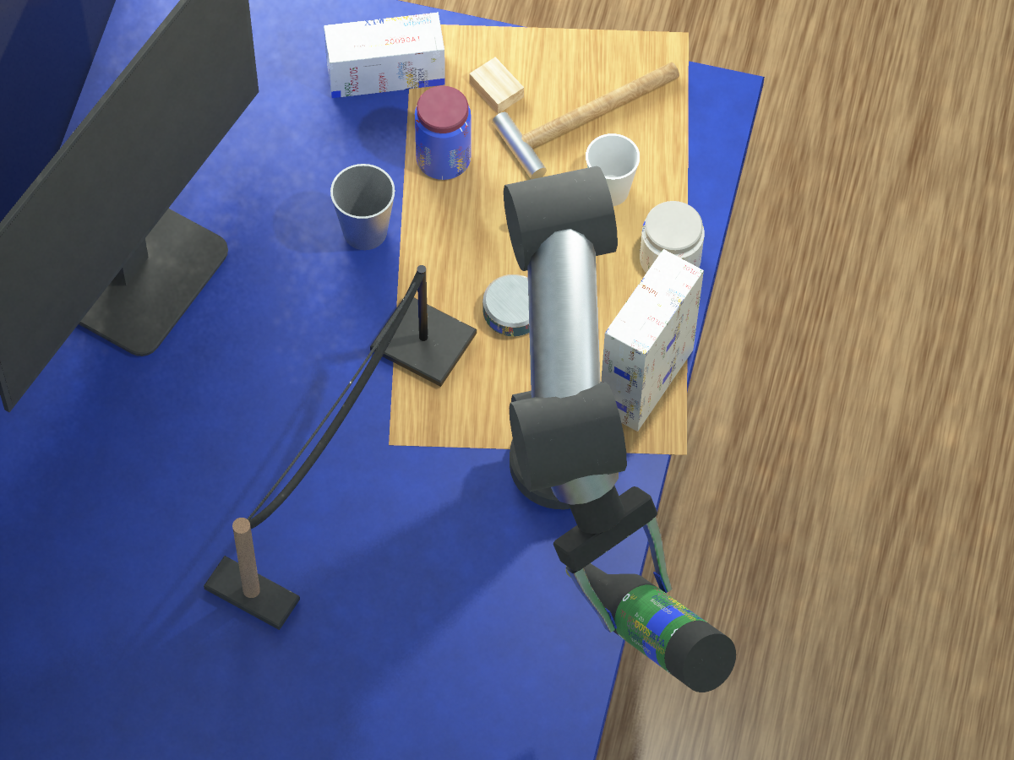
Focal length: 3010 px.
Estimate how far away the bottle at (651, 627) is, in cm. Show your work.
Physical size ≈ 7.5 cm
Edge pixels: (636, 649), (673, 598)
Size in the image = √((673 − 636)² + (649 − 598)²) = 63 px
Depth = focal length × physical size / size in the image = 3010 × 7.5 / 63 = 358.3 cm
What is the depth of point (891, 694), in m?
4.654
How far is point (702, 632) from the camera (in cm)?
356.3
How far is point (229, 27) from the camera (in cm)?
407.5
